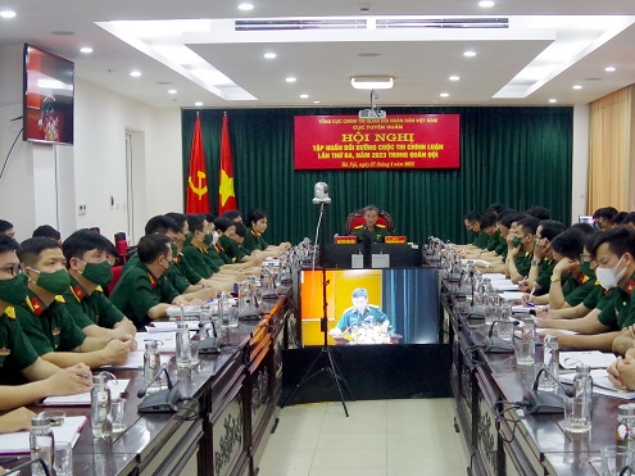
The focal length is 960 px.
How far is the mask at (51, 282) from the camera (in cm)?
422.0
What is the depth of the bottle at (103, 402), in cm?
286.1
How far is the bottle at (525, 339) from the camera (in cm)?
402.6
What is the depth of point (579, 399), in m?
2.94
